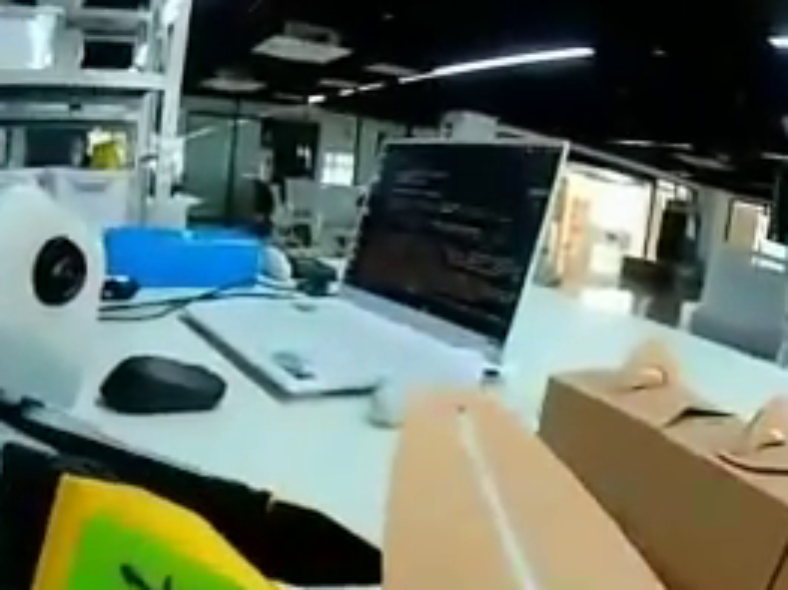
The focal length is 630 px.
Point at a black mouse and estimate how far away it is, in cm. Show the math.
Location: (145, 384)
Edge pixels: (103, 384), (223, 384)
Size in the image = 223 - 103 = 120 px
Actual size ≈ 9.5 cm
Distance = focal length × actual size / size in the image = 630 × 9.5 / 120 = 49.9 cm
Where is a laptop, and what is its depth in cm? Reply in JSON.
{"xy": [423, 306], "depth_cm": 75.1}
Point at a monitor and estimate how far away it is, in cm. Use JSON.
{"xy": [459, 211], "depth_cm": 71.9}
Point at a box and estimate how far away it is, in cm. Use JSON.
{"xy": [510, 576], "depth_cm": 13.1}
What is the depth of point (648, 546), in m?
0.30
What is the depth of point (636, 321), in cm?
117.5
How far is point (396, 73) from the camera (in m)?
5.12
